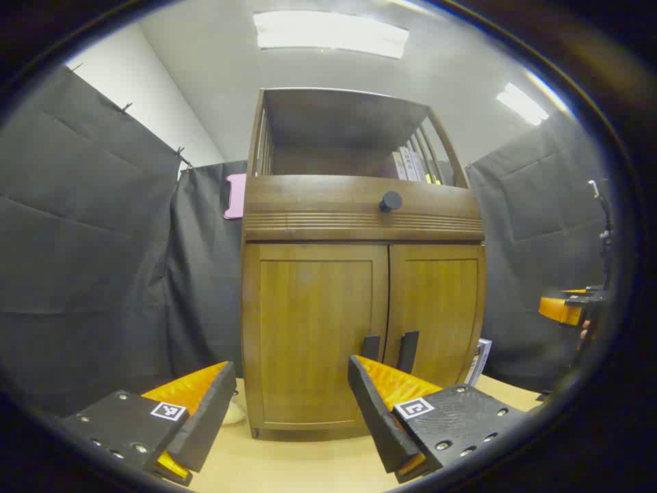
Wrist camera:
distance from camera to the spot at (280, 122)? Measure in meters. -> 0.827
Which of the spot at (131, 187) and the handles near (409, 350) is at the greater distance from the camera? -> spot at (131, 187)
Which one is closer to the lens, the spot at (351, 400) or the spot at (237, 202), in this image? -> spot at (351, 400)
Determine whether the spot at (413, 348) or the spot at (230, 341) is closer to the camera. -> spot at (413, 348)
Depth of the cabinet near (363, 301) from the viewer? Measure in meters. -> 0.436
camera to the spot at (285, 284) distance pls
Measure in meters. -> 0.412
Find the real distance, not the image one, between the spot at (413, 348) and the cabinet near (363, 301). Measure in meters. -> 0.170
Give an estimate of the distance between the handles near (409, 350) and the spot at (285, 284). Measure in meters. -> 0.316
